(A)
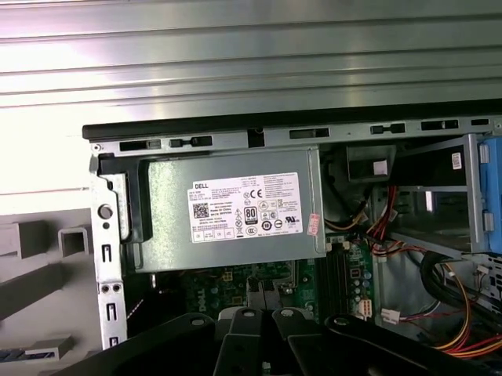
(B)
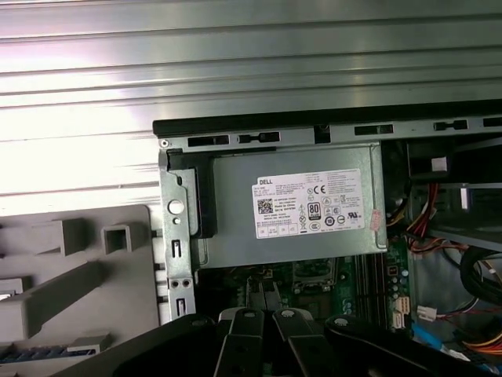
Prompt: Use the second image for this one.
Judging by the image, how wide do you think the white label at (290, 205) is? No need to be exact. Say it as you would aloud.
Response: Four centimetres.

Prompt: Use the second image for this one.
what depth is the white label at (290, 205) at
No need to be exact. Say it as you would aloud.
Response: Twenty-two centimetres.

